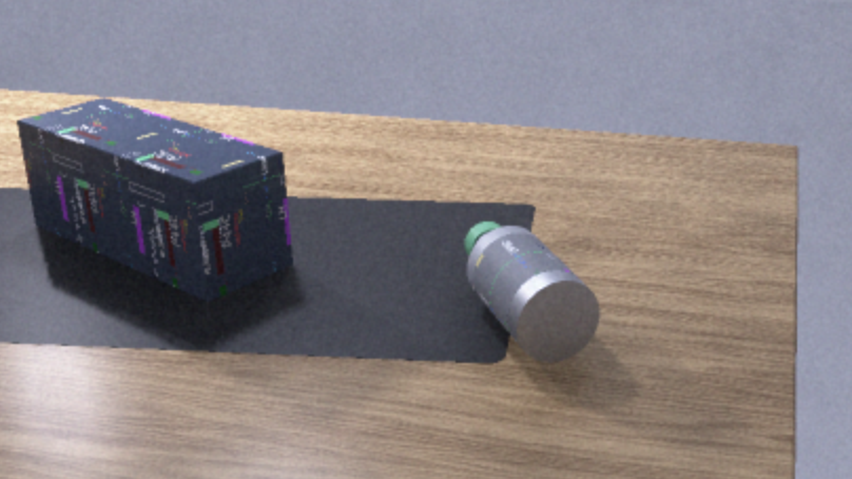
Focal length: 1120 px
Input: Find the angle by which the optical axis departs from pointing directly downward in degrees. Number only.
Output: 66
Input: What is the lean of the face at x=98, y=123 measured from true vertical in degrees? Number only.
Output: 90
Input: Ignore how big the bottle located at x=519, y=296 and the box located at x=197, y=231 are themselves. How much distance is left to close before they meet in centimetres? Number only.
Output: 13
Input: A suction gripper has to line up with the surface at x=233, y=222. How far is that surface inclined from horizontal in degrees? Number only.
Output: 90
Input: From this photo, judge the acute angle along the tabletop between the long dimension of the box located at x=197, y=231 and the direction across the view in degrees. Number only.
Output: 42
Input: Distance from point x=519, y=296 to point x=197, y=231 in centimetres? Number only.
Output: 22
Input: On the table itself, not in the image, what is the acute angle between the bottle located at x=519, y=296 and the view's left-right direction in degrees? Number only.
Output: 72
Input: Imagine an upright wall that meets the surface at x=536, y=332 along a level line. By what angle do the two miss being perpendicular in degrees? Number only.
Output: 90
